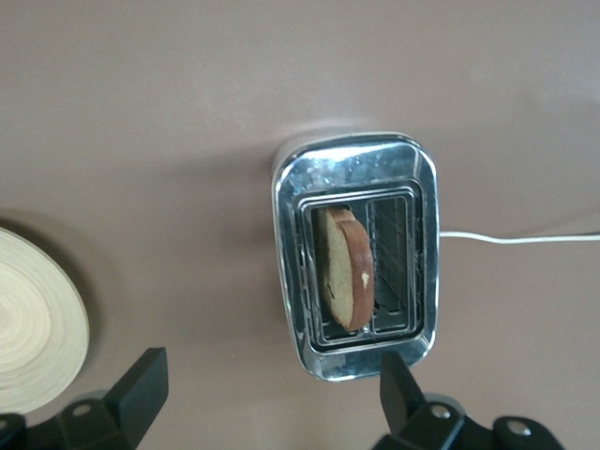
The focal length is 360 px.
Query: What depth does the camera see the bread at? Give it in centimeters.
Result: 30.6
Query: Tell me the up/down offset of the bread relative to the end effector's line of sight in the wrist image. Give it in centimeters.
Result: up: 0.8
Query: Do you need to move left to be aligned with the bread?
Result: no
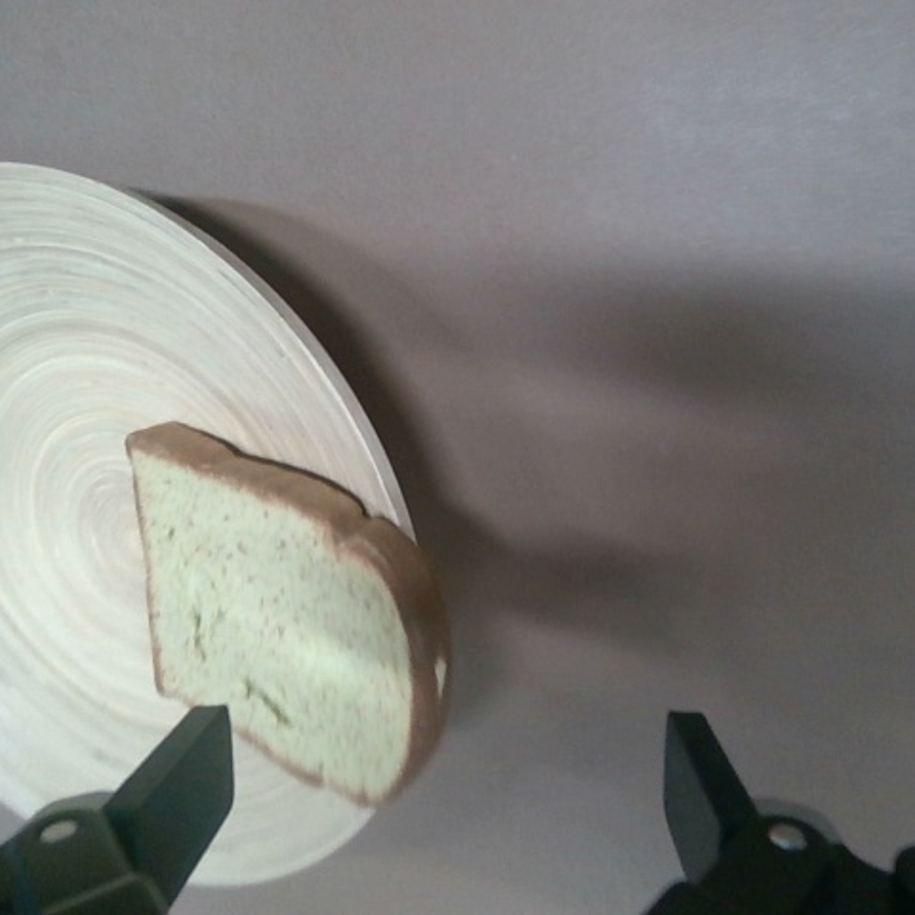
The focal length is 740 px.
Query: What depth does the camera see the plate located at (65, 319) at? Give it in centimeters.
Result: 27.8
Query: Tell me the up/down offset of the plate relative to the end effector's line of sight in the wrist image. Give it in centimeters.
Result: up: 9.9
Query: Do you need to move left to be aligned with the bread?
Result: yes
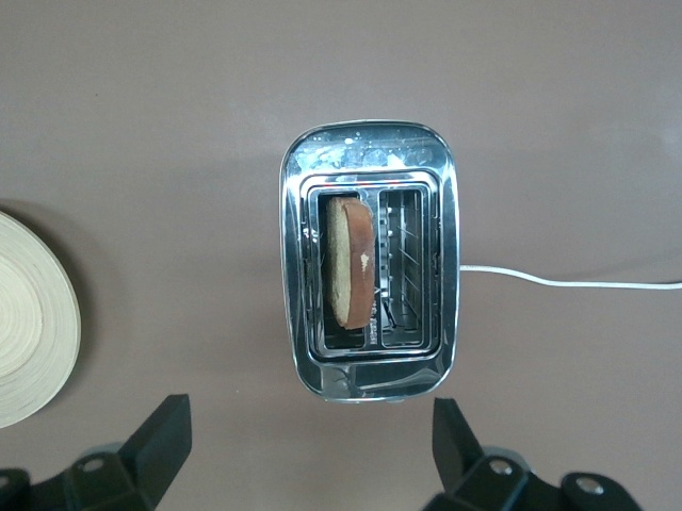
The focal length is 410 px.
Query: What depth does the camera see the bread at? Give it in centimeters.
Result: 30.7
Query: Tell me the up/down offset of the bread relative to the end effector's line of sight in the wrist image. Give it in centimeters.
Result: up: 7.3
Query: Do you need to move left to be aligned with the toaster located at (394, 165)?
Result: no
